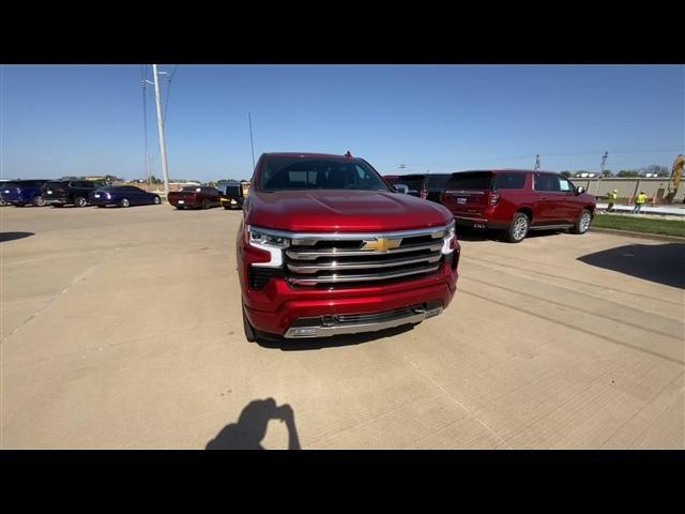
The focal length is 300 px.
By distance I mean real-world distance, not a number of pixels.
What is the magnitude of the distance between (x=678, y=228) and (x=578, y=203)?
4452 mm

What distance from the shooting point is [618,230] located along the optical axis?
9.80 metres

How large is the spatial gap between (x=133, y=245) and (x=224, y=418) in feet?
24.1

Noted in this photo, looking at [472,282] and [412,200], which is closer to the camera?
[412,200]

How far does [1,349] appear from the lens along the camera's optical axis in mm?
2893

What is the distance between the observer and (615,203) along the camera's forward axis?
3186 cm

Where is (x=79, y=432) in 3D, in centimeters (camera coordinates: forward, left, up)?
(193, 168, -112)

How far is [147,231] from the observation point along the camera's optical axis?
9969 millimetres

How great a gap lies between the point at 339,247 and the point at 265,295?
2.05 ft

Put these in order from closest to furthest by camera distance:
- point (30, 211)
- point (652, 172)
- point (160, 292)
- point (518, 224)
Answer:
1. point (160, 292)
2. point (518, 224)
3. point (30, 211)
4. point (652, 172)

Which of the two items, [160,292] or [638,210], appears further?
[638,210]

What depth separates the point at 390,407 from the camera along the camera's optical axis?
217 centimetres

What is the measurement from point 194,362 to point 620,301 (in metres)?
5.38

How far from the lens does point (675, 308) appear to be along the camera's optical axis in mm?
3959

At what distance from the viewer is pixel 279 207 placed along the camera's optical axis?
2.39m

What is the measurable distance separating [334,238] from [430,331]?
1.79 metres

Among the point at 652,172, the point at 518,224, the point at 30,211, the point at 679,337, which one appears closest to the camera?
the point at 679,337

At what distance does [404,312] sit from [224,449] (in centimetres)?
152

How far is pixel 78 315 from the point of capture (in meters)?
3.63

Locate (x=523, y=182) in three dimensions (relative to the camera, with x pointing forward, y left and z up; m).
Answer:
(8.03, -4.82, 1.98)

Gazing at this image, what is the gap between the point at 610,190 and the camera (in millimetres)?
44719

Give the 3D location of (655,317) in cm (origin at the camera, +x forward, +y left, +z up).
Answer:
(369, -383, -74)

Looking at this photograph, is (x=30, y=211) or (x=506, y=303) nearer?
(x=506, y=303)
